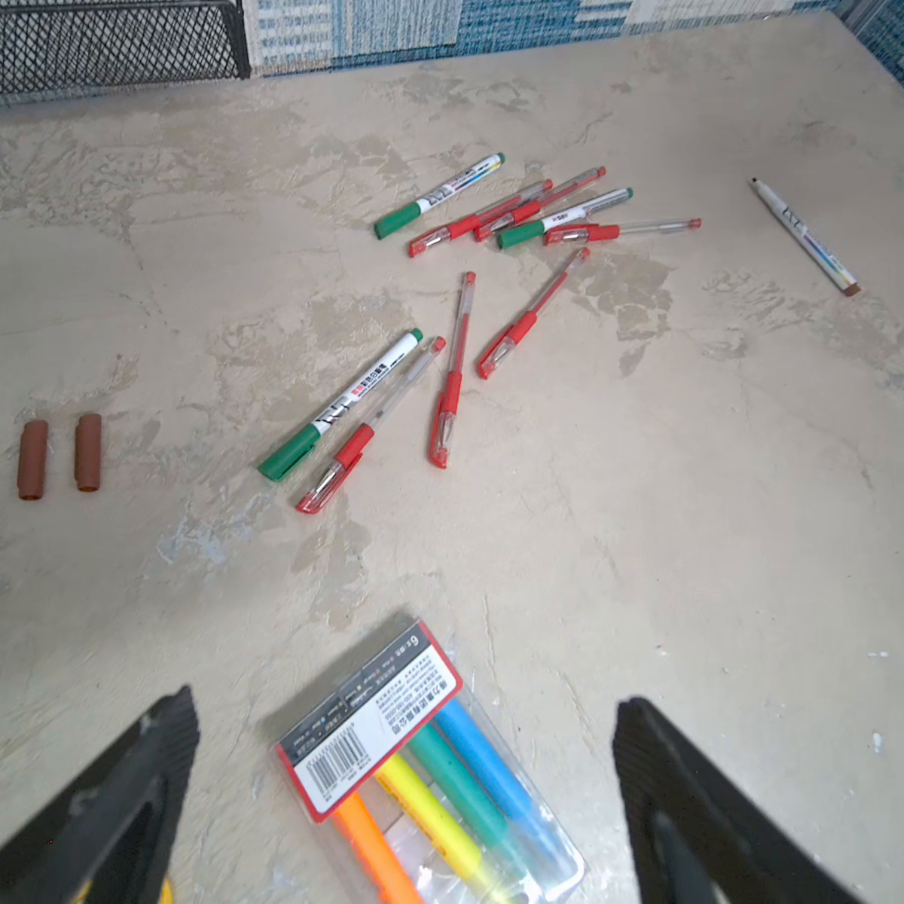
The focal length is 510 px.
In the image from the wrist camera, what shift lines the gripper up on the highlighter pack at x=435, y=820? Round it. Answer: Right: 2cm, then down: 17cm
Compute the distance from the fingertips to the green cap at x=294, y=450. Round it. Answer: 23cm
